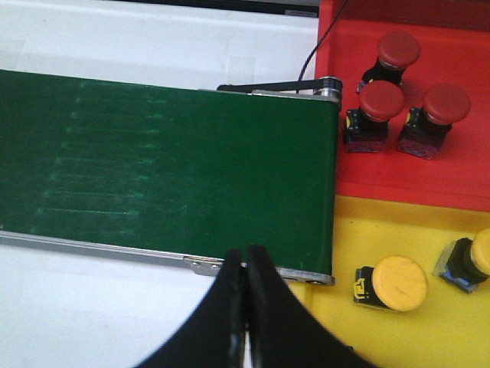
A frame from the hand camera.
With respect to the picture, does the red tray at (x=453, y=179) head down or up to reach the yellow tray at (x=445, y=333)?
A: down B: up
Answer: A
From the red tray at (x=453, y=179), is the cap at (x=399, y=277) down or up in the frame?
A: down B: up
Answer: A
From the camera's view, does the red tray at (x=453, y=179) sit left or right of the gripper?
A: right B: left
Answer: A
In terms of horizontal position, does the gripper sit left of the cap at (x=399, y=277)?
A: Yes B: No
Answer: A
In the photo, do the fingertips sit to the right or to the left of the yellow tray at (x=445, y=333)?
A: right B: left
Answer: B
